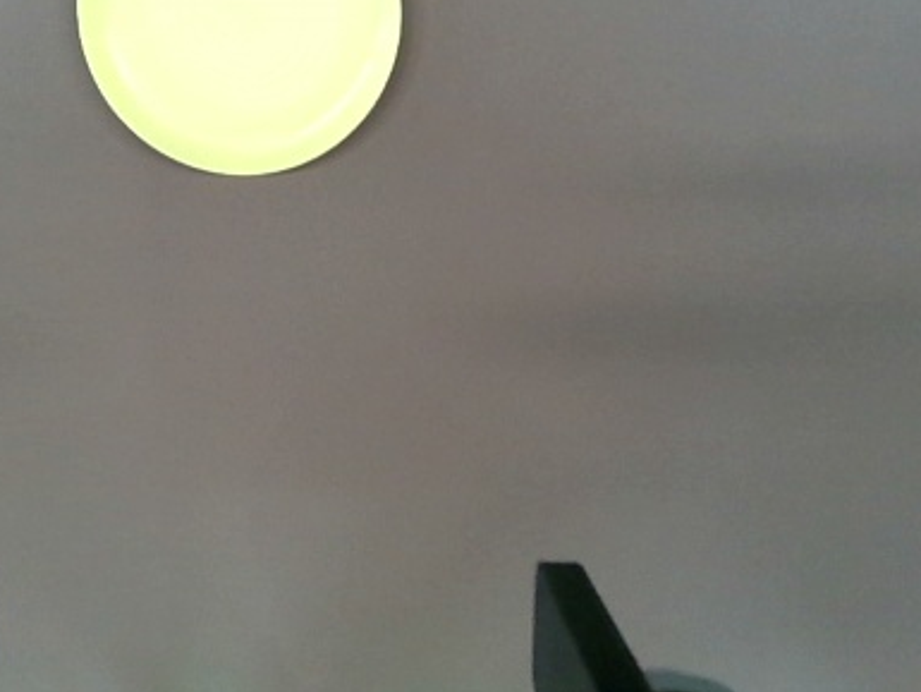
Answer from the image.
> What is the projected distance from the fingertips to the yellow plate at <240, 3> along the approach direction?
Approximately 397 mm.
> To center the yellow plate at <240, 3> on the gripper's axis, what sideways and vertical motion is required?
The move is 40 mm to the left and 157 mm up.
